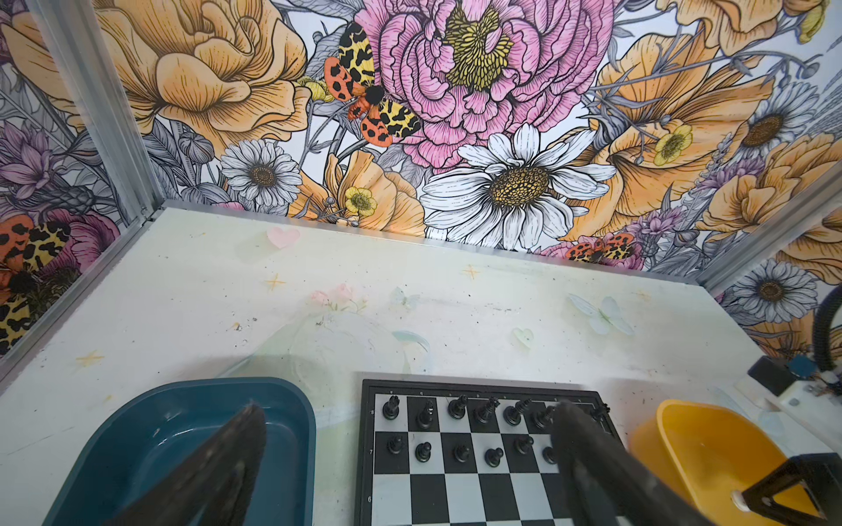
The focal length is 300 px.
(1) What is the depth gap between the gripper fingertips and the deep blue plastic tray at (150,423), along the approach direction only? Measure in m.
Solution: 0.112 metres
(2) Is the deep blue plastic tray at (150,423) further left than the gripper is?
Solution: yes
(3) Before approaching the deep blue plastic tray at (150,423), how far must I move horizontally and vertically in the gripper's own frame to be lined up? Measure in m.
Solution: left 0.227 metres, down 0.155 metres
